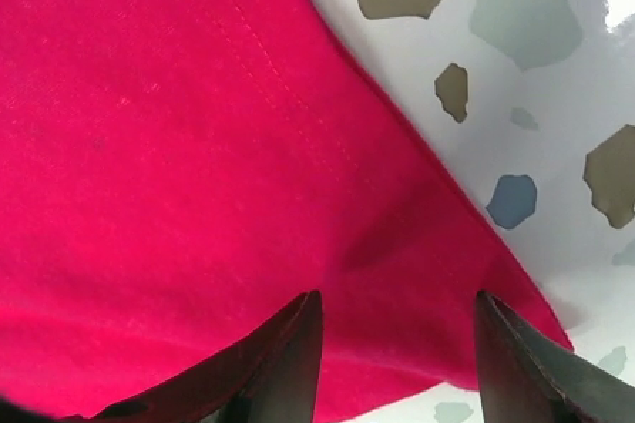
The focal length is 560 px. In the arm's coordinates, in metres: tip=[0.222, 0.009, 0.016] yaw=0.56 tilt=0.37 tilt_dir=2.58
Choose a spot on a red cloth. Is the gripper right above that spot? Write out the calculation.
Red cloth: at (167, 155)
Where the gripper would land: (402, 284)
Error right in the image ≈ -0.061 m
Error up in the image ≈ 0.036 m
Image right, in the arm's axes = (cos(yaw), sin(yaw)) = (cos(0.56), sin(0.56)) = (0.847, 0.531)
Image up, in the arm's axes = (-sin(yaw), cos(yaw)) = (-0.531, 0.847)
Move = error right × image right + error up × image up = -0.061 × (0.847, 0.531) + 0.036 × (-0.531, 0.847) = (-0.071, -0.002) m
Goal = tip + move = (0.222, 0.009) + (-0.071, -0.002) = (0.151, 0.007) m
Length of the move = √((-0.071)² + (-0.002)²) = 0.071 m
Lined up (within 0.02 m)? 0.071 ≥ 0.02, so no
